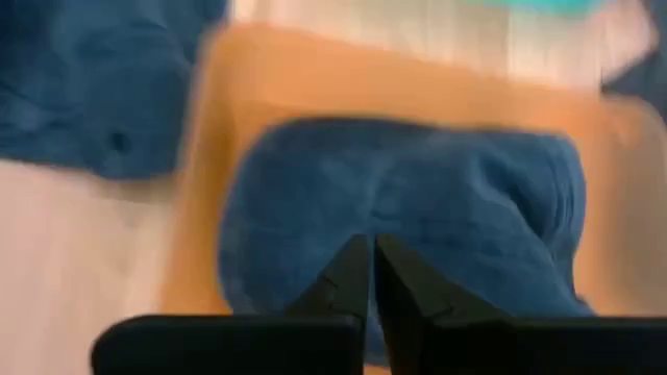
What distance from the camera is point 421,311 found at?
61mm

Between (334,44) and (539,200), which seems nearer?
(539,200)

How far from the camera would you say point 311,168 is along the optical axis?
17.4cm

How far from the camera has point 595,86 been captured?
0.272 meters

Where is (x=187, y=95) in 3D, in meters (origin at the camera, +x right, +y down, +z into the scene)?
(-0.091, -0.059, 0.209)

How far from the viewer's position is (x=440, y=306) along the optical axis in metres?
0.061

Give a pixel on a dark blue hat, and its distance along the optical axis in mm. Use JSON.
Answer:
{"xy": [418, 208], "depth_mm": 166}

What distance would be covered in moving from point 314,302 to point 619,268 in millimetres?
282

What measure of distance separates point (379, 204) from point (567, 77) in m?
0.216

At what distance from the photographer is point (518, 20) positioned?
26.9 cm

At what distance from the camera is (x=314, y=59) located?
23.0 centimetres

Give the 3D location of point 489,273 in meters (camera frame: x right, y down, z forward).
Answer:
(0.072, 0.039, 0.156)

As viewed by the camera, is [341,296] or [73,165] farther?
[73,165]

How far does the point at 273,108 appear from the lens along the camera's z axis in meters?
0.218

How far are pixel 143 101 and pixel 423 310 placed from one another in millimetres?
208

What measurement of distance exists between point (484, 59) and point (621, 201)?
0.493ft

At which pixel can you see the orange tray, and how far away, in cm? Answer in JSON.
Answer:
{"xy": [240, 84], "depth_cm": 21.7}

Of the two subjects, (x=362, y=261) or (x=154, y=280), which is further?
(x=154, y=280)

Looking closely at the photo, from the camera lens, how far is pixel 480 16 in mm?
263
